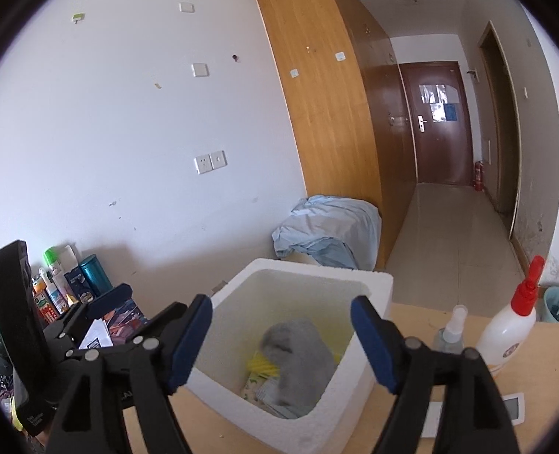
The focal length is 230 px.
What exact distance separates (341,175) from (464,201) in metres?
2.18

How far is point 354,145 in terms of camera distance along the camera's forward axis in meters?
1.34

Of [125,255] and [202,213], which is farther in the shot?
[202,213]

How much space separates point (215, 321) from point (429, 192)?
345.1cm

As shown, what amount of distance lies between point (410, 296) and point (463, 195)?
229.3 centimetres

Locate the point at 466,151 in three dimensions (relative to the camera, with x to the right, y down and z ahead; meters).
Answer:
(2.912, -1.225, 2.481)

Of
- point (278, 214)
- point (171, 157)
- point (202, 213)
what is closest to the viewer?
point (171, 157)

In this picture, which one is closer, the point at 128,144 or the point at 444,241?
the point at 128,144

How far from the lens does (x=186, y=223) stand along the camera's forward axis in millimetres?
997

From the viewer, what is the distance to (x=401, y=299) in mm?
1245

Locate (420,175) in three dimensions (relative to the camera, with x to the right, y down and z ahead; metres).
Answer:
(2.336, -0.887, 3.180)

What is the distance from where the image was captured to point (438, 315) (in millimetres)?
291

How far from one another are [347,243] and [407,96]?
10.358 feet

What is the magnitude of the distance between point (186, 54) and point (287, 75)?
0.76 metres

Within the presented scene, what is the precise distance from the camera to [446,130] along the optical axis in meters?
2.57

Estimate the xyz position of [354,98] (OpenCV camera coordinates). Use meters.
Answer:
(0.462, -0.801, 1.186)

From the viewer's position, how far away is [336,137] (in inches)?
54.56

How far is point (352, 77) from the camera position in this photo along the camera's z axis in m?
1.12

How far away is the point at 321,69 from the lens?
1.20 metres

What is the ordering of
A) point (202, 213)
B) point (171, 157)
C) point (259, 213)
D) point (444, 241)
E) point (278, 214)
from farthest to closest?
point (444, 241)
point (278, 214)
point (259, 213)
point (202, 213)
point (171, 157)

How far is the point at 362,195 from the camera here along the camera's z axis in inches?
57.79

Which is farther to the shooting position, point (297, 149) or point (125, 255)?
point (297, 149)

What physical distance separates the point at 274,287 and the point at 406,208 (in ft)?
8.28
